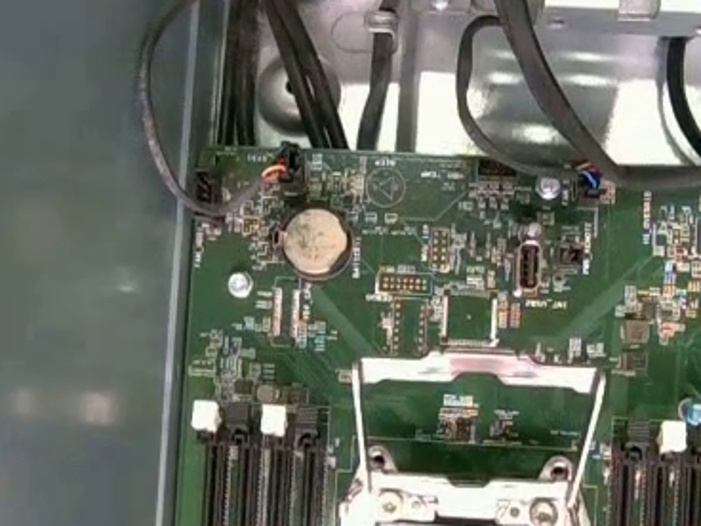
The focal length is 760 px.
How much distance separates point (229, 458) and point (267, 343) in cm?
3.7

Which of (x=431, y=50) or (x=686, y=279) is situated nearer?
(x=686, y=279)

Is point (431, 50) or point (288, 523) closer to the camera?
point (288, 523)

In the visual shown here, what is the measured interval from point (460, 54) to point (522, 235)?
0.062m

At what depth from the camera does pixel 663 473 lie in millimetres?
212

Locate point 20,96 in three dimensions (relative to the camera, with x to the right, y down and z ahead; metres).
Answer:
(-0.065, -0.032, 0.158)

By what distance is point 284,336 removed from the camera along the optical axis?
238 millimetres

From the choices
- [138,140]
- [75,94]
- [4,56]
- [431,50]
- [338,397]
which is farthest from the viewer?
[431,50]

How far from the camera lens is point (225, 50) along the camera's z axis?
0.265m

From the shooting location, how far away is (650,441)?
0.209 meters

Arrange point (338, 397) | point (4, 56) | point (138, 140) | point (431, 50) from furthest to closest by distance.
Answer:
point (431, 50) → point (338, 397) → point (138, 140) → point (4, 56)

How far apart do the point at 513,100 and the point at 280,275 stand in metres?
0.096

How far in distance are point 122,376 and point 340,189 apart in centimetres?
8.7

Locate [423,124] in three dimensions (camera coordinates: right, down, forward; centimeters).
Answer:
(2.5, -4.6, 25.6)

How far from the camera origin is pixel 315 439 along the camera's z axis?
8.75 inches

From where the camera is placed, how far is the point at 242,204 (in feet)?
0.807

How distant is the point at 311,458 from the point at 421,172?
0.312 ft

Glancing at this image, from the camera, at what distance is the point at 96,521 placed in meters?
0.191

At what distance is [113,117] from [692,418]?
17.9 cm

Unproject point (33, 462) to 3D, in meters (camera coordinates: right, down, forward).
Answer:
(-0.067, 0.042, 0.163)

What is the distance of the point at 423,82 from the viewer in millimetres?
258

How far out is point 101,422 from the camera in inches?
7.65

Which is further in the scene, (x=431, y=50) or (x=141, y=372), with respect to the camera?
(x=431, y=50)
